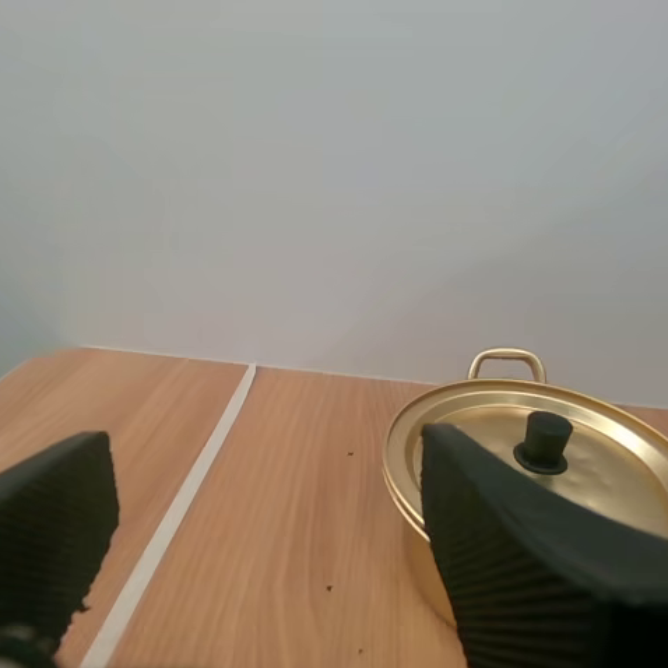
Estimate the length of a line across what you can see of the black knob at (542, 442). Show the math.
Physical size ≈ 3.1 cm
Edges: (538, 472), (547, 413)
Apparent size = √((547 - 538)² + (472 - 413)²) = 60 px
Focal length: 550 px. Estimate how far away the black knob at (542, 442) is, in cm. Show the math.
Depth = focal length × physical size / apparent size = 550 × 3.1 / 60 = 28.4 cm
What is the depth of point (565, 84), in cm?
38.8
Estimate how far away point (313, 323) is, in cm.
50.6
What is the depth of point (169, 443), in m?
0.416
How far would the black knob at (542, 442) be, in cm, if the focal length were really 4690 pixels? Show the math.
Depth = focal length × physical size / apparent size = 4690 × 3.1 / 60 = 242.3 cm
